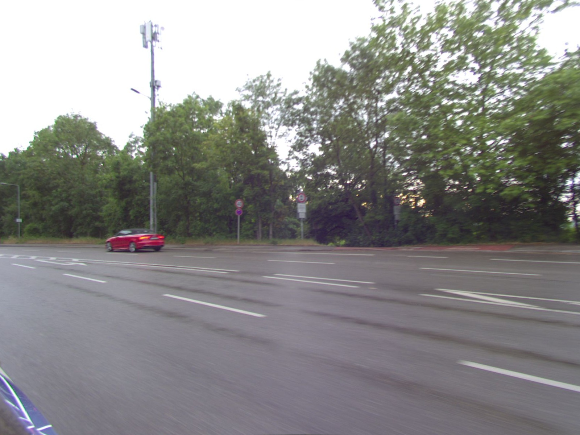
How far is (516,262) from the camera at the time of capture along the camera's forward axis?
1113 cm

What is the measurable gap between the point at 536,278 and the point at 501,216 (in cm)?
1216

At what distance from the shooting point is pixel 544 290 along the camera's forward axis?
684cm

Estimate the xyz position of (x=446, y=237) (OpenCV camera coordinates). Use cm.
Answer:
(889, 109, 2030)

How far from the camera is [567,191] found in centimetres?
1742

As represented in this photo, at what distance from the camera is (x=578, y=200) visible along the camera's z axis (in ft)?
57.1

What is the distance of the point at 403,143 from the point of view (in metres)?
19.1

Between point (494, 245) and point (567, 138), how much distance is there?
18.9 feet

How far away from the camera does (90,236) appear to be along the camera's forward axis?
39753 millimetres

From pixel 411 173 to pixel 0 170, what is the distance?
66.1 metres

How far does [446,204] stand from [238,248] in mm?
12188

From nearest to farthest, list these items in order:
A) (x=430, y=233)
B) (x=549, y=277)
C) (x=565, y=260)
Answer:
(x=549, y=277) < (x=565, y=260) < (x=430, y=233)

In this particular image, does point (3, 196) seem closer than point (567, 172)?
No

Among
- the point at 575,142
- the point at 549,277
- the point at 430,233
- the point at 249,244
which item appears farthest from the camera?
the point at 249,244

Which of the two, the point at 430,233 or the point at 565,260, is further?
the point at 430,233

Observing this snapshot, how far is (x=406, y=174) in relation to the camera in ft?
76.1

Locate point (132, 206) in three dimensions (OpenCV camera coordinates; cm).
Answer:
(-1395, -93, 3250)

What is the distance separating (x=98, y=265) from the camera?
14.2 meters

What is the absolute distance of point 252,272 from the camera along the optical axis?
10.5 meters

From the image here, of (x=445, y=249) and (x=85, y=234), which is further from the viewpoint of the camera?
(x=85, y=234)

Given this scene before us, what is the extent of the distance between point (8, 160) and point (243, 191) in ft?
176

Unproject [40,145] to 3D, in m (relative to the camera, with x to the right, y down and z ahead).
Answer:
(-30.79, -8.64, 45.61)

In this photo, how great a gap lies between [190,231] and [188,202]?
2.54 metres
